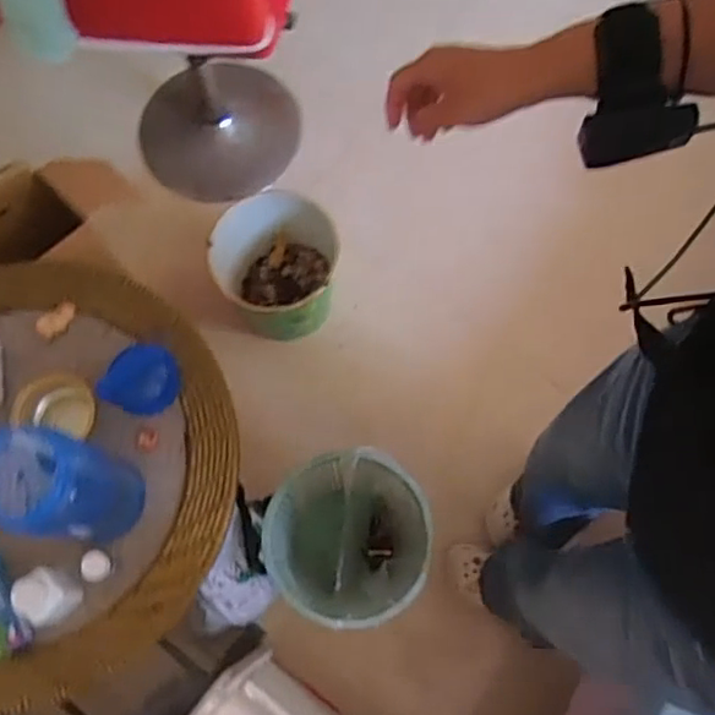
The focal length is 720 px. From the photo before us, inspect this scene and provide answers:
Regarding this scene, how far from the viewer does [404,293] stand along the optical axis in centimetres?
159.6

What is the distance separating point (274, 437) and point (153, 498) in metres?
0.67

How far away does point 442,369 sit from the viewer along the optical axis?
1.60 meters

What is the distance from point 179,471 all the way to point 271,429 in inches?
25.23

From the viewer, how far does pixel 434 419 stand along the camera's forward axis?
1580 millimetres

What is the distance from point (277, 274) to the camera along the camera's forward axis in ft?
5.02

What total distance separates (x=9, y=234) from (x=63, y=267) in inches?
10.45

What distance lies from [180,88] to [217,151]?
0.15 meters

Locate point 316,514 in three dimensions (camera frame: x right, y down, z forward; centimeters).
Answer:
(-8.1, 30.9, 142.5)

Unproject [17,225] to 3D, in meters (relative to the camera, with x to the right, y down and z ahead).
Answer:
(-0.551, -0.214, 1.168)

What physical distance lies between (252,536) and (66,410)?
45.2 centimetres

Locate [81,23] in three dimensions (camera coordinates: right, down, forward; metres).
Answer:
(-0.399, -0.482, 1.037)

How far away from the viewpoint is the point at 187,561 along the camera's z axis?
86.5cm

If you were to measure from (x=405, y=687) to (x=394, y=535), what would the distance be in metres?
1.07

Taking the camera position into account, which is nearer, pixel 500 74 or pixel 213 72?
pixel 500 74

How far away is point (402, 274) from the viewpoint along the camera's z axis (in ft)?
5.23

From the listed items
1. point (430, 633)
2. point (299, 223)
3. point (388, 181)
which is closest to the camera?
point (299, 223)

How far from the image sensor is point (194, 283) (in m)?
1.76

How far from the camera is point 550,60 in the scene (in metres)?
0.47

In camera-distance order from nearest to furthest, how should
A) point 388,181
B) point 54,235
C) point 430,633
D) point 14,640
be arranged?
point 14,640, point 54,235, point 388,181, point 430,633

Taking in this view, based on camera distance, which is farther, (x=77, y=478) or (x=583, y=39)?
(x=77, y=478)

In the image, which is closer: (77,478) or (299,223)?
(77,478)

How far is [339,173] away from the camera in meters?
1.55
